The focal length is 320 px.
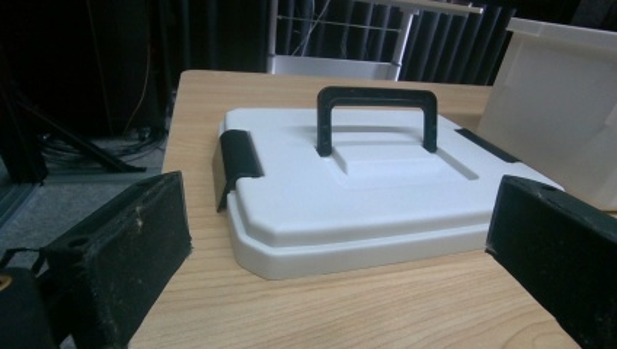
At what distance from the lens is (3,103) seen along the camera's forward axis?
41.74 inches

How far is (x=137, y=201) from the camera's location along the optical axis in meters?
0.07

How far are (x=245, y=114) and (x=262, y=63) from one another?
1.59m

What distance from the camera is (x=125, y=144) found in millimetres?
1547

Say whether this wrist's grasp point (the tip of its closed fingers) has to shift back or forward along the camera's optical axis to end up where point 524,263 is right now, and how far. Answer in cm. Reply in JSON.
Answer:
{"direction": "back", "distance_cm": 3.3}

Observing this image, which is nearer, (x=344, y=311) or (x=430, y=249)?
(x=344, y=311)

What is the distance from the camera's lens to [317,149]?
0.785 ft

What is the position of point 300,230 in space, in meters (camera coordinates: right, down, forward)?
(-0.004, 0.028, 0.159)

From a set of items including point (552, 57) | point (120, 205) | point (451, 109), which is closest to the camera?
point (120, 205)

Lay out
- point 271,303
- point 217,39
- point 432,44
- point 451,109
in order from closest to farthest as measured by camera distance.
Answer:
point 271,303, point 451,109, point 217,39, point 432,44

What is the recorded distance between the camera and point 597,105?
0.25 m

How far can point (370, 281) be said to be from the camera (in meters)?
0.17

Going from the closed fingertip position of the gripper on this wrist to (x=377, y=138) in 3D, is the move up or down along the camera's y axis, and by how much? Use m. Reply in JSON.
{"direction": "up", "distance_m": 0.038}

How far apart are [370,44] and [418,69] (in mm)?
343

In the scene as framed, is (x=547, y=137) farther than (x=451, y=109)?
No

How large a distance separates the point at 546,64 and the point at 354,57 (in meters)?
1.70

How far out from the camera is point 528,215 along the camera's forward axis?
7.9cm

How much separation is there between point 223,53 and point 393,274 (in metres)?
1.72

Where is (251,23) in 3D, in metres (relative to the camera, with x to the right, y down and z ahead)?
(-0.299, -0.782, 1.631)

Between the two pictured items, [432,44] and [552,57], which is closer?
[552,57]

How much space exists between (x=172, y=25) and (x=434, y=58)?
1.48m

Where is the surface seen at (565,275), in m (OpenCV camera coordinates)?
(0.057, 0.022, 0.069)

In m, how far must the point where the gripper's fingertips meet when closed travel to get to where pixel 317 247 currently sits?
0.06

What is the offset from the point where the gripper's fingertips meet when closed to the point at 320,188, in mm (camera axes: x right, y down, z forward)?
(-2, 1, 78)

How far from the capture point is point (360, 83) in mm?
555

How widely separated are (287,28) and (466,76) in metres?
1.21

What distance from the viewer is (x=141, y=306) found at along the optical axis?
6.9 cm
